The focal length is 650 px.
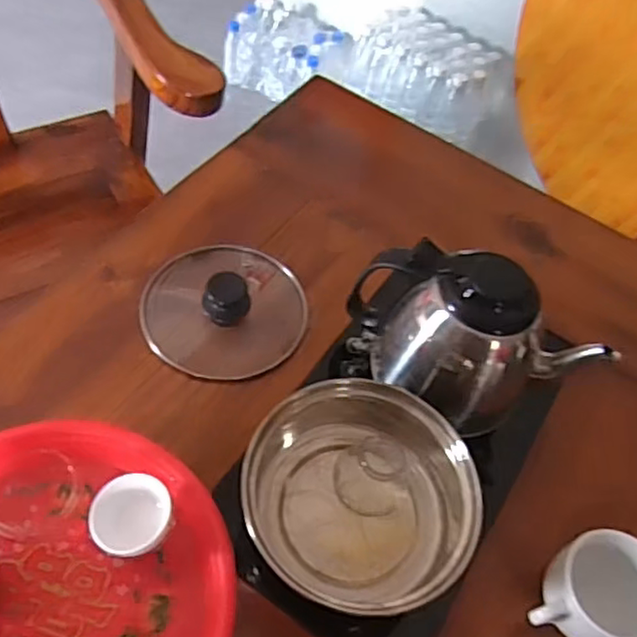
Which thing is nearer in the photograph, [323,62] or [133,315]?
[133,315]

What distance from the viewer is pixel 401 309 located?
53.8cm

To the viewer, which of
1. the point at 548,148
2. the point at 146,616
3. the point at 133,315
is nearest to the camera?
the point at 146,616

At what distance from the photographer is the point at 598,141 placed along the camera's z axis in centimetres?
154.2

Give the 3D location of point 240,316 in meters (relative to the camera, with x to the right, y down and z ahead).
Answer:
(-0.073, -0.002, 0.606)

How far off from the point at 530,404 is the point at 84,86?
1.961 m

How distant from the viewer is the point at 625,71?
1.423m

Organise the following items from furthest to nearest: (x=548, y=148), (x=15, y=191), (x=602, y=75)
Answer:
1. (x=548, y=148)
2. (x=602, y=75)
3. (x=15, y=191)

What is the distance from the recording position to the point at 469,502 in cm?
45.4

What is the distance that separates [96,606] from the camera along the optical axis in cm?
45.8

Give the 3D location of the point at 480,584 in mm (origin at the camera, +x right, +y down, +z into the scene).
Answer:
(125, 204, 499)

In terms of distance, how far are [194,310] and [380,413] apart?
204 mm

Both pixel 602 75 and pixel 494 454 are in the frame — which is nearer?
pixel 494 454

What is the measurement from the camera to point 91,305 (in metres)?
0.601

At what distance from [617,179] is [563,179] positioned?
12.6 centimetres

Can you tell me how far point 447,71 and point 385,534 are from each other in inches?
51.68

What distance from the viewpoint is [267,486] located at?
495 mm

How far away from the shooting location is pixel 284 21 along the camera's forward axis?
187.6cm

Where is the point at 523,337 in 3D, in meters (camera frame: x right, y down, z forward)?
(0.158, 0.015, 0.500)

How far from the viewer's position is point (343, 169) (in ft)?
2.480

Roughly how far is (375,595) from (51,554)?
0.780 ft

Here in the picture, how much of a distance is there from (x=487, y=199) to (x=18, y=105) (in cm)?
170.0

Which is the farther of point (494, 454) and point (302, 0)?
point (302, 0)
